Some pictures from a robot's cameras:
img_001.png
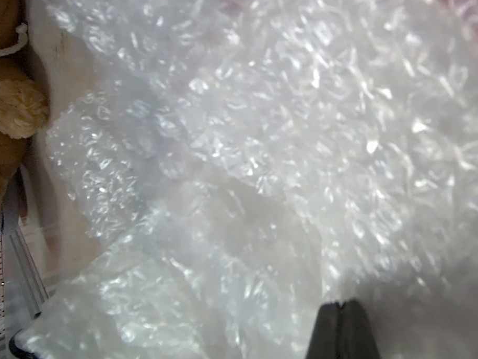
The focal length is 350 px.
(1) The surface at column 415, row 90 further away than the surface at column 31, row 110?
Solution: no
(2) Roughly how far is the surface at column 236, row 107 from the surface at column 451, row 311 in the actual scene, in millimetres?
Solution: approx 79 millimetres
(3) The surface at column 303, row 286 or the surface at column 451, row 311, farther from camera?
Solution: It would be the surface at column 303, row 286.
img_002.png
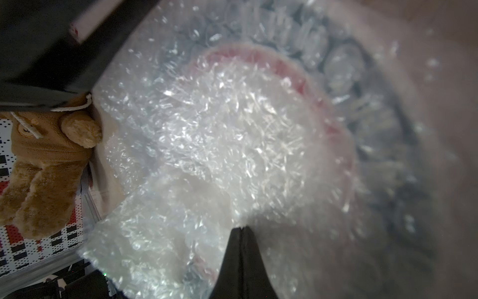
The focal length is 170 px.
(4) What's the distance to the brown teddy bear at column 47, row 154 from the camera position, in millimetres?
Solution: The depth is 296 millimetres.
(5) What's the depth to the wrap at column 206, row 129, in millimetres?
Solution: Its depth is about 96 millimetres.
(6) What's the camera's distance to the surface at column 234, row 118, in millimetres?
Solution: Looks like 84 millimetres.
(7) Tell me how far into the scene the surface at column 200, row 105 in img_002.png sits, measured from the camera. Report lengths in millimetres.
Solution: 95 millimetres.
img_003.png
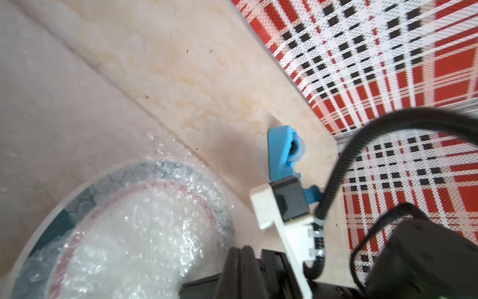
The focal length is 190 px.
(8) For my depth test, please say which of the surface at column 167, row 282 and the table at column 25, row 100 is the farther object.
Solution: The surface at column 167, row 282.
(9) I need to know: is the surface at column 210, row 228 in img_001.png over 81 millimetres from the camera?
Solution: yes
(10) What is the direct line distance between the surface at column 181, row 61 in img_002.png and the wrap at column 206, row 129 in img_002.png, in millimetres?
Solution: approx 40 millimetres
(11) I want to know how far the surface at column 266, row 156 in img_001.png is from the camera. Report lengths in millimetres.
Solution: It's 107 millimetres away.
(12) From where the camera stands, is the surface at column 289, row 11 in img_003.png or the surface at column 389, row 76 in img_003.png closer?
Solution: It's the surface at column 289, row 11 in img_003.png.
